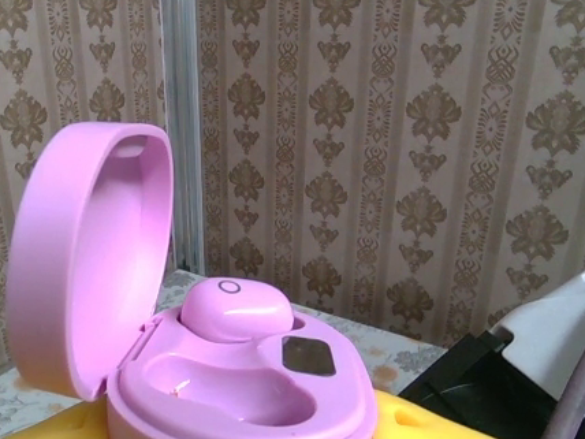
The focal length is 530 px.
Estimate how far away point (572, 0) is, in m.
0.562
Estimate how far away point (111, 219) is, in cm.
9.7
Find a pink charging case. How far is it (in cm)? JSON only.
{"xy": [243, 402], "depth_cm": 8.0}
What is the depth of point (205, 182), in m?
0.927
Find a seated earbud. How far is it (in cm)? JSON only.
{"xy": [222, 309], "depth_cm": 9.3}
